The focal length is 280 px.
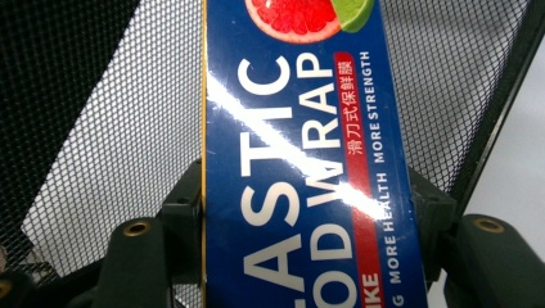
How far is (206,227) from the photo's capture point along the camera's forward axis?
7.5 cm

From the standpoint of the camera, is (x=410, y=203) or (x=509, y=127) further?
(x=509, y=127)

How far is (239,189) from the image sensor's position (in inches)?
3.01

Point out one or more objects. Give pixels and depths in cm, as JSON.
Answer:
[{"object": "wrap box", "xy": [302, 159], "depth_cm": 7.8}]

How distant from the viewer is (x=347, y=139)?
0.258 ft

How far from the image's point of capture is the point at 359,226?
0.241ft

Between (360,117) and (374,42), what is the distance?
24 millimetres

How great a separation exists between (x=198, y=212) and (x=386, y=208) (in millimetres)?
50

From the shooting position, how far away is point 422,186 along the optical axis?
0.264 feet

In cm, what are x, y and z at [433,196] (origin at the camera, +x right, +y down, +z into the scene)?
(4.4, 1.2, 7.6)

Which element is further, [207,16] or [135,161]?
[135,161]

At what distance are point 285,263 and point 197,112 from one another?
20.6 centimetres

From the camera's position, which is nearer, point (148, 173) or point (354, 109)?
point (354, 109)

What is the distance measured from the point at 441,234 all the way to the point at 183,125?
228mm

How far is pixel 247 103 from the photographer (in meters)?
0.082

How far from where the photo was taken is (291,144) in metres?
0.079

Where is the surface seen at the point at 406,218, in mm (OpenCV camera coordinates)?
(36, 17, 74)

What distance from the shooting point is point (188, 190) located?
7.8 centimetres
